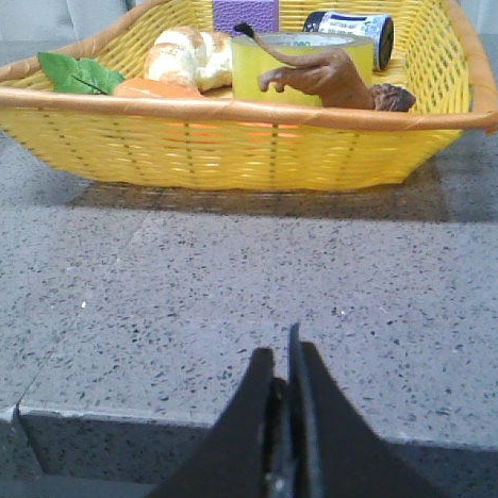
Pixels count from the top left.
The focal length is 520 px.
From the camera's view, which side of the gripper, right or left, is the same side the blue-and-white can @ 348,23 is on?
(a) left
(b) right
b
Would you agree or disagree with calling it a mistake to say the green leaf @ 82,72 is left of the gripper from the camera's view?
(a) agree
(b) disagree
b
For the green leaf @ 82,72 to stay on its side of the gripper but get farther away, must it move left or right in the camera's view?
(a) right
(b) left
b
